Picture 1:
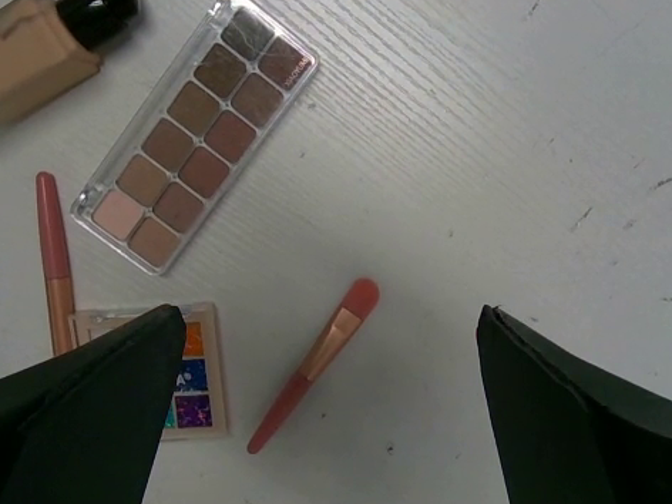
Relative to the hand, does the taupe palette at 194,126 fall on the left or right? Left.
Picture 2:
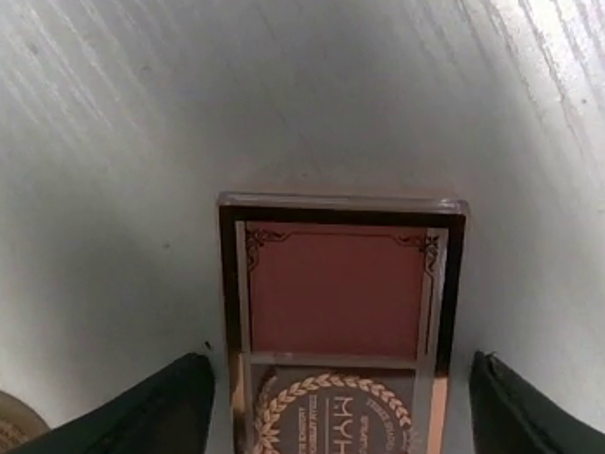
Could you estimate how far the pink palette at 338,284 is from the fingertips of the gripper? 0.024 m.
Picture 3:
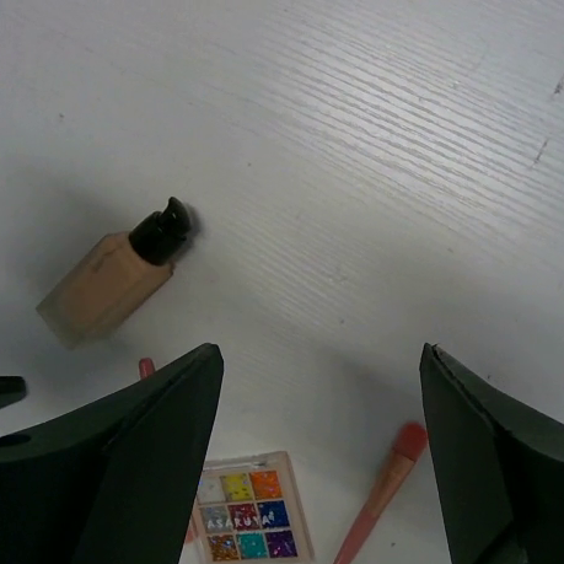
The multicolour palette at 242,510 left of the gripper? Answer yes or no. Yes.
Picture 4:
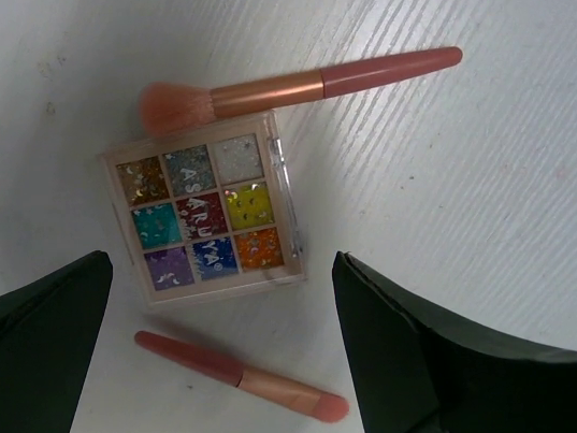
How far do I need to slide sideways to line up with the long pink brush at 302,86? Right: 0.029 m.
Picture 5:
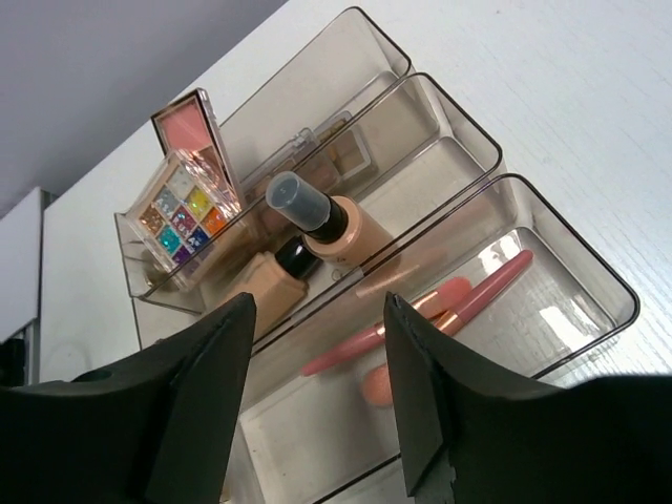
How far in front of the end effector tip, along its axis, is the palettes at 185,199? 0.125 m.
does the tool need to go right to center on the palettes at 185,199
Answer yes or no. No.
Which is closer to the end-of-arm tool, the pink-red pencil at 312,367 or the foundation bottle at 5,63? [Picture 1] The pink-red pencil.
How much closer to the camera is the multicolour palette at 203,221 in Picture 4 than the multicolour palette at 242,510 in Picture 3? 0.119 m.
